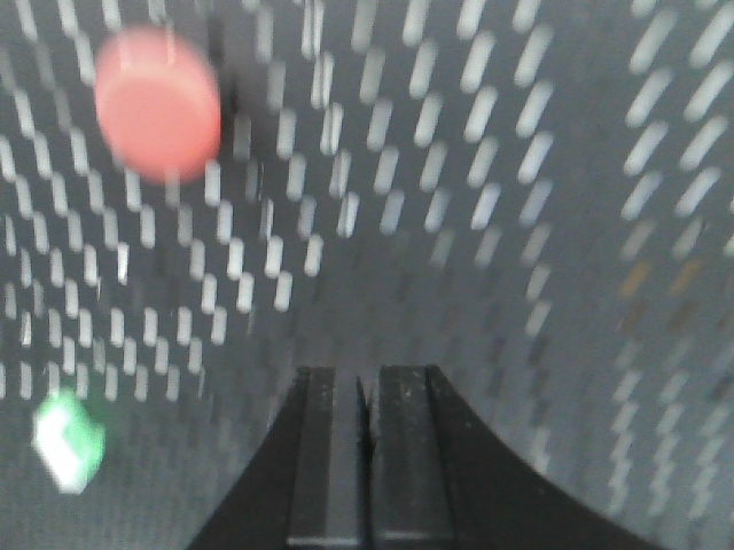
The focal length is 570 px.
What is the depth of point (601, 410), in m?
0.216
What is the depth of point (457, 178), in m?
0.183
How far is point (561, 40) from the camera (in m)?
0.160
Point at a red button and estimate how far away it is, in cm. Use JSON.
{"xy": [158, 102], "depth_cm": 17.1}
